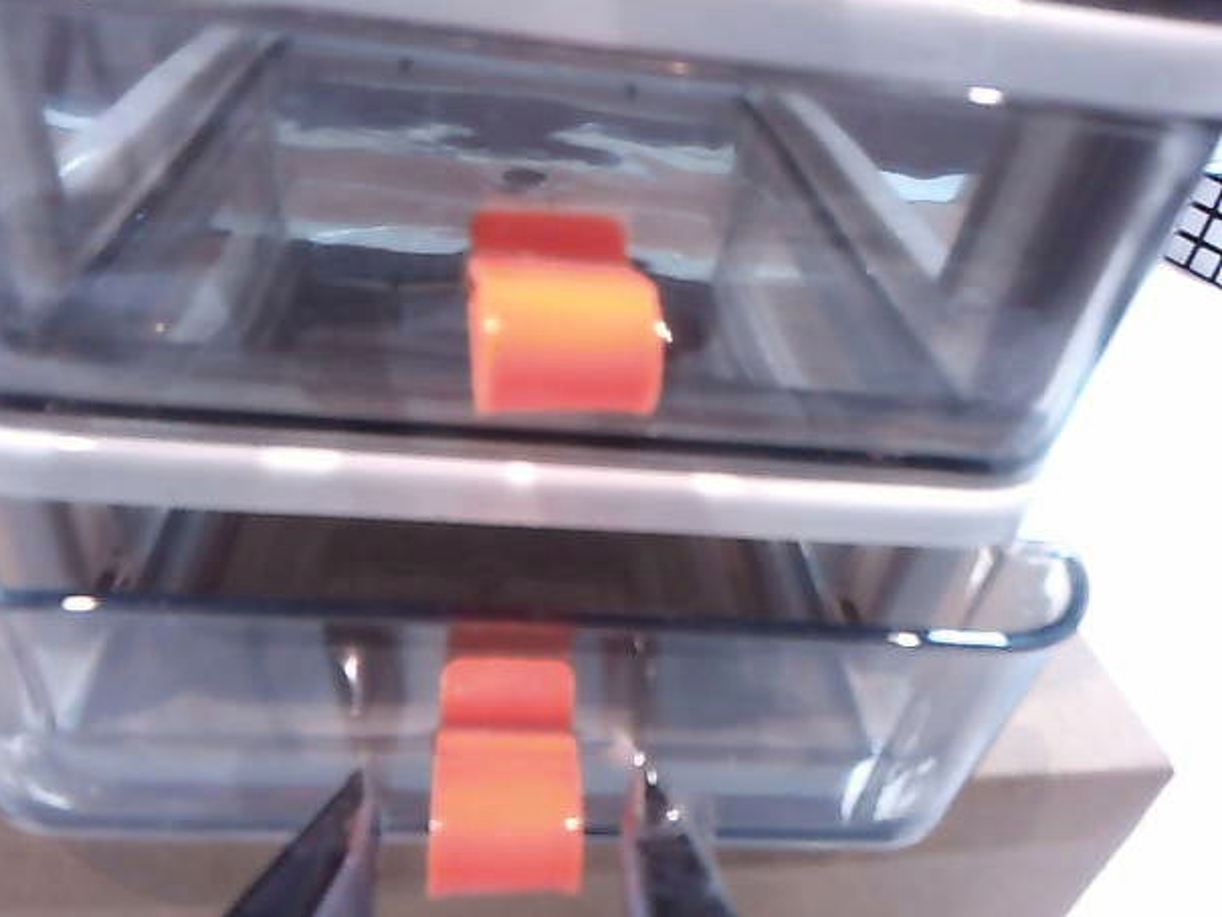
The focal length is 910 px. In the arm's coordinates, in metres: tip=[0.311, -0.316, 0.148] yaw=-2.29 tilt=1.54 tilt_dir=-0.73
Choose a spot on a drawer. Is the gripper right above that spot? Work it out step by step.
Drawer: pixel (505, 726)
Where the gripper would land: (494, 860)
Error right in the image ≈ 0.000 m
Error up in the image ≈ 0.016 m
Image right, in the arm's axes = (cos(yaw), sin(yaw)) = (cos(-2.29), sin(-2.29)) = (-0.659, -0.752)
Image up, in the arm's axes = (-sin(yaw), cos(yaw)) = (0.752, -0.659)
Move = error right · image right + error up · image up = 0.000 · (-0.659, -0.752) + 0.016 · (0.752, -0.659) = (0.012, -0.011) m
Goal = tip + move = (0.311, -0.316) + (0.012, -0.011) = (0.323, -0.327) m
Length of the move = √(0.012² + (-0.011)²) = 0.016 m
Lined up (within 0.02 m)? 0.016 < 0.02, so yes
